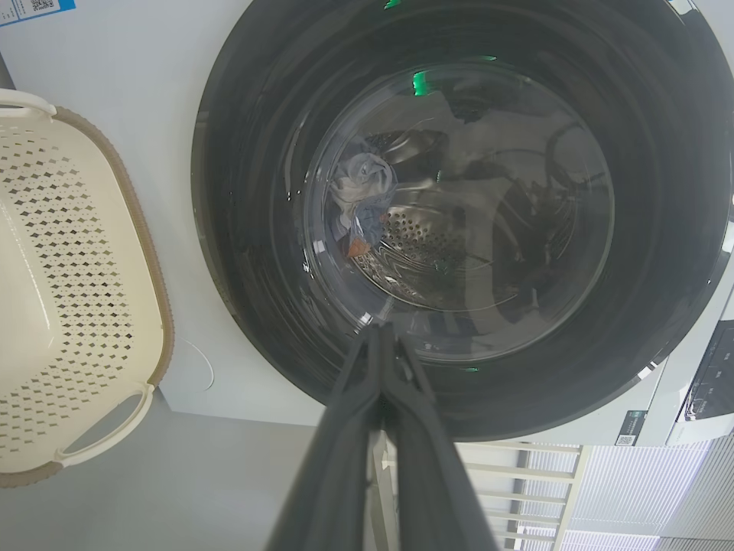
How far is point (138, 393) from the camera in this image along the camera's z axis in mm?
407

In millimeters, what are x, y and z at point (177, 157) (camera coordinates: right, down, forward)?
(-186, -118, 376)

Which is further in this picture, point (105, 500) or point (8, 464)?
point (105, 500)

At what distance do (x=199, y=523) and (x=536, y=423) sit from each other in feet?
2.028

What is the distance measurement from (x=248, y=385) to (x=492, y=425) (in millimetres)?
317

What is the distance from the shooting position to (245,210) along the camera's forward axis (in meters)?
0.349

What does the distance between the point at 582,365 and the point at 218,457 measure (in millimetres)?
667

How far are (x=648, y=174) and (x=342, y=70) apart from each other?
259mm

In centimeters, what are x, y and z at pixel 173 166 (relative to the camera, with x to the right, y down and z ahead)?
(-19.3, -11.0, 38.2)

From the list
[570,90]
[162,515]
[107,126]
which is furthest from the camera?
[162,515]

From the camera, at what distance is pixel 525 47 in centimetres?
26.9

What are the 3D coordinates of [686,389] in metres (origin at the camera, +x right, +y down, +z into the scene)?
(0.327, 0.117, 0.350)

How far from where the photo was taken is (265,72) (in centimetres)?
28.9

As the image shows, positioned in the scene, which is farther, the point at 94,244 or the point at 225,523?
the point at 225,523

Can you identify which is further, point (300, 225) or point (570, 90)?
point (300, 225)

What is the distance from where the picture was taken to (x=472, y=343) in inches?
15.91

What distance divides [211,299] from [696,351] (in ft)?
1.689

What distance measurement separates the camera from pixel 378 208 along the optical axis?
1.343ft

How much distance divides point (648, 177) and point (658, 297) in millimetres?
103

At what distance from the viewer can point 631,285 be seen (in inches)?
12.27

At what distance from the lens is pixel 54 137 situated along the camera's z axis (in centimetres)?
34.0

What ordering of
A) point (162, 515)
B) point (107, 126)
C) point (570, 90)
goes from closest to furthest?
point (570, 90) < point (107, 126) < point (162, 515)

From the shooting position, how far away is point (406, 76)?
1.006 ft
